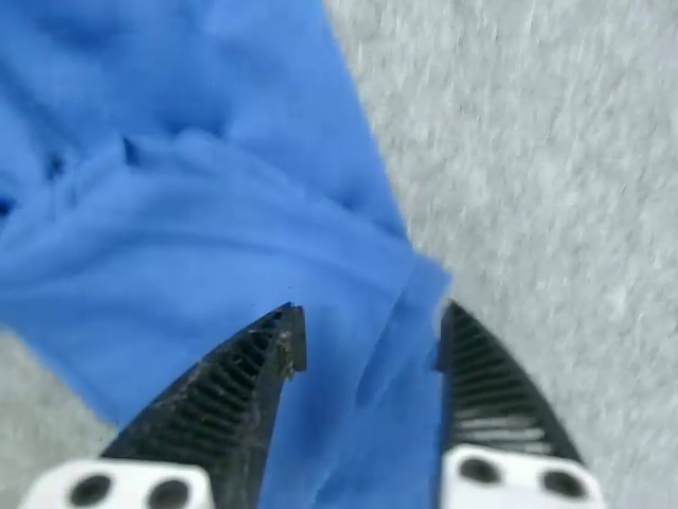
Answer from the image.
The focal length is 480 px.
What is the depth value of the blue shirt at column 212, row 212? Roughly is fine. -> approximately 0.15 meters
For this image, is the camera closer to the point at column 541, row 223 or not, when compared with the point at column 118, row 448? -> no
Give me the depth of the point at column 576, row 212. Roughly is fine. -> approximately 0.21 meters
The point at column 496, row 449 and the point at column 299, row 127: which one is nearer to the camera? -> the point at column 496, row 449
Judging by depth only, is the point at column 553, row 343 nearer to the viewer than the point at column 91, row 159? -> no
